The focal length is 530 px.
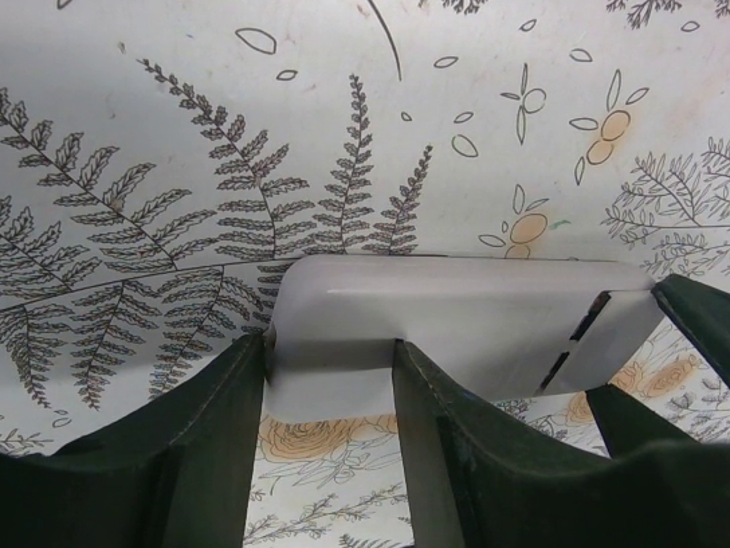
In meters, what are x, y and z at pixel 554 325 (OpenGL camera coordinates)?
(0.060, -0.016, -0.170)

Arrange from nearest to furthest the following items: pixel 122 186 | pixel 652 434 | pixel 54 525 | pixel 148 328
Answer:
pixel 54 525 → pixel 122 186 → pixel 148 328 → pixel 652 434

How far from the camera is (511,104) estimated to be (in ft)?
0.446

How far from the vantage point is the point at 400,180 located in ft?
0.450

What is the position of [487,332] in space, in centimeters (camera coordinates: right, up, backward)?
(3.7, -1.8, -16.1)

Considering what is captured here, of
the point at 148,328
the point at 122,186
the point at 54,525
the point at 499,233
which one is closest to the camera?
the point at 54,525

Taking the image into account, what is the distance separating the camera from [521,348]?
6.76 inches

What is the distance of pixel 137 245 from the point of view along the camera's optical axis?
12.0 centimetres

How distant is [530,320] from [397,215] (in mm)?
56

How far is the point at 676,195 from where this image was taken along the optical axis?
18.2cm

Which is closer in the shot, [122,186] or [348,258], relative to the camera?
[122,186]

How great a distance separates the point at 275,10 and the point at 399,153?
0.148ft

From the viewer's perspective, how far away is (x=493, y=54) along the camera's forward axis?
0.126 m

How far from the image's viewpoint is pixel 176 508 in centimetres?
6.4

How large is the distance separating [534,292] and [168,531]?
124 mm

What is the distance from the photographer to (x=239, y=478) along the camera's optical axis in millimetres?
107

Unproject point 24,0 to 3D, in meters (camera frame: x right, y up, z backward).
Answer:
(-0.058, 0.047, -0.086)

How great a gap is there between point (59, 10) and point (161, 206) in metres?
0.042

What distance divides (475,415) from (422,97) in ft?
0.245

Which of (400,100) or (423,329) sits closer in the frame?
(400,100)

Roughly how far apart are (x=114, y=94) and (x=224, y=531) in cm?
8.5

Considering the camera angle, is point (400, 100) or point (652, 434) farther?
point (652, 434)

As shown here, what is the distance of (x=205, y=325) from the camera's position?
0.465 feet
